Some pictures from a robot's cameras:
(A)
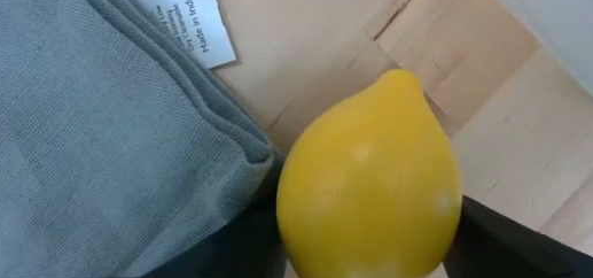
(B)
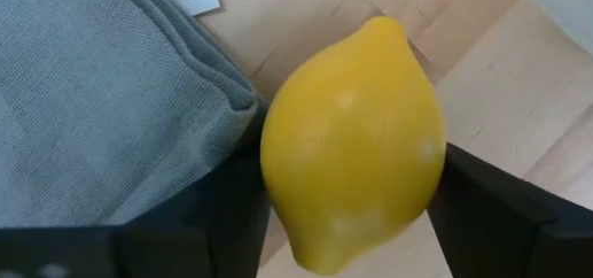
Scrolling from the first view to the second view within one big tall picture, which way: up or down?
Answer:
down
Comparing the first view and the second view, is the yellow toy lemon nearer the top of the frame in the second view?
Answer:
yes
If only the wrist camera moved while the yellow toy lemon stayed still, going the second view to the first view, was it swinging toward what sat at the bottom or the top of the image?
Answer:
the top
